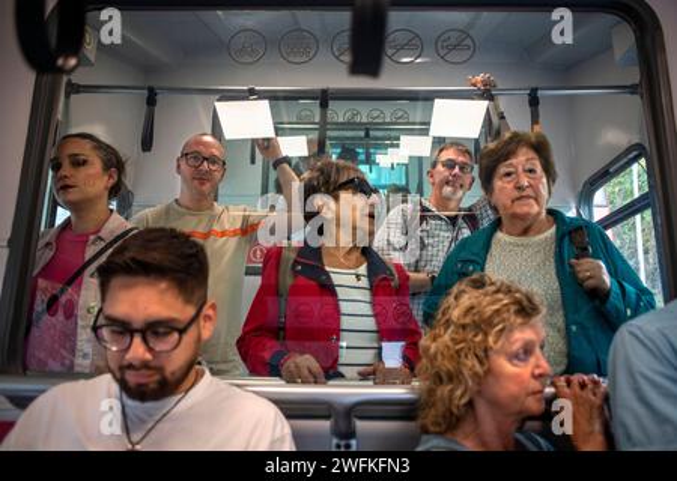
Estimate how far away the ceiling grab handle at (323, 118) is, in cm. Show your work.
Edges: (324, 88), (321, 157)
Real size ≈ 20.3 cm
Size in pixels = √((324 - 321)² + (157 - 88)²) = 69 px
Focal length ≈ 530 px
Distance from the camera = focal length · real size / size in pixels = 530 · 20.3 / 69 = 155.9 cm
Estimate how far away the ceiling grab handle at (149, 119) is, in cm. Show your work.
Edges: (151, 86), (146, 152)
Real size ≈ 19.2 cm
Size in pixels = √((151 - 146)² + (152 - 86)²) = 66 px
Distance from the camera = focal length · real size / size in pixels = 530 · 19.2 / 66 = 154.2 cm
